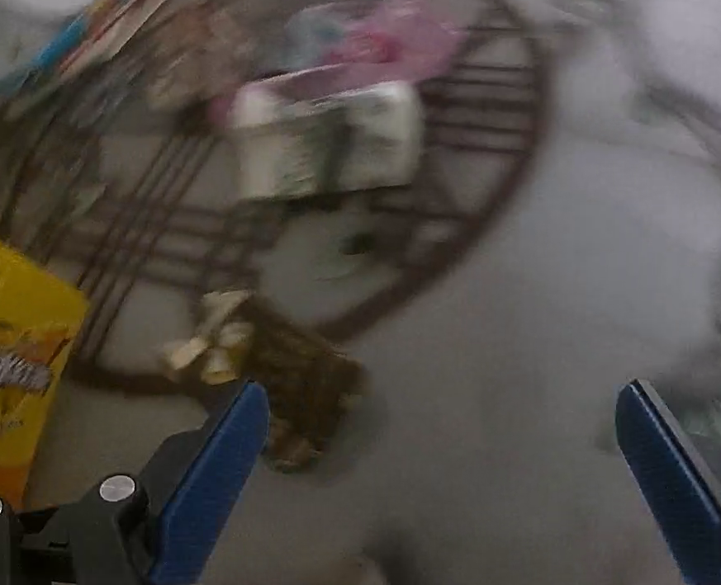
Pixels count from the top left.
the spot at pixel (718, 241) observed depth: 0.20 m
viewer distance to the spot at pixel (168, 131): 0.34 m
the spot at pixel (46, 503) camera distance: 0.21 m
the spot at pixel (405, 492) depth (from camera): 0.18 m
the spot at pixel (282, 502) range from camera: 0.19 m
